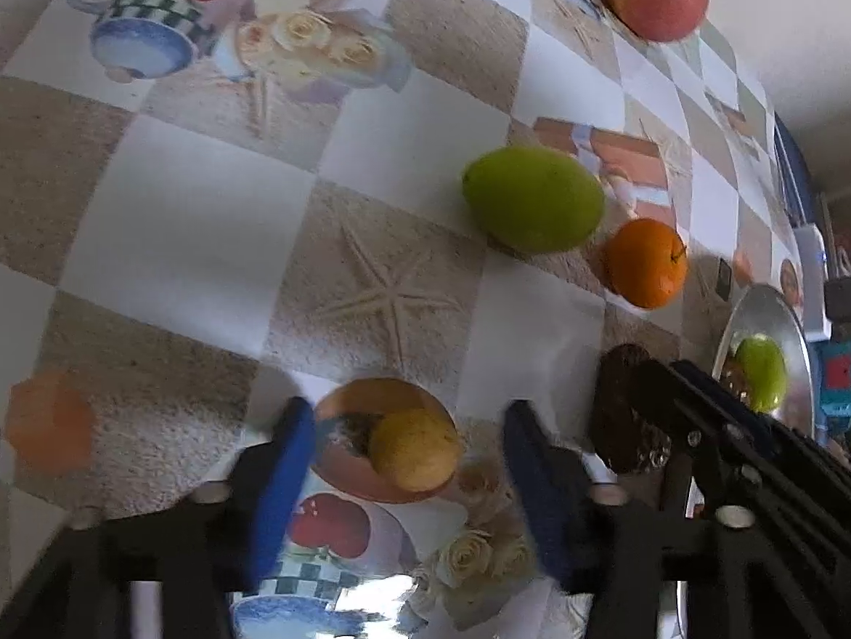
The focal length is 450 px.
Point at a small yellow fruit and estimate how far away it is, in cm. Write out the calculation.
Position in the image: (415, 445)
Edge pixels: (372, 432), (456, 466)
Size in pixels = sqrt((456 - 372)**2 + (466 - 432)**2) = 91 px
True size ~ 2.6 cm
Depth = focal length * true size / size in pixels = 450 * 2.6 / 91 = 12.9 cm
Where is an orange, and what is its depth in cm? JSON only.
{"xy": [645, 255], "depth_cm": 16.2}
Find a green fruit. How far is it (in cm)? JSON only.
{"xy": [528, 196], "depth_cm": 13.6}
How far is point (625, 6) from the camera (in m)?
0.227
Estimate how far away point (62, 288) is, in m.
0.102
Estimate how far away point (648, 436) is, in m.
0.148
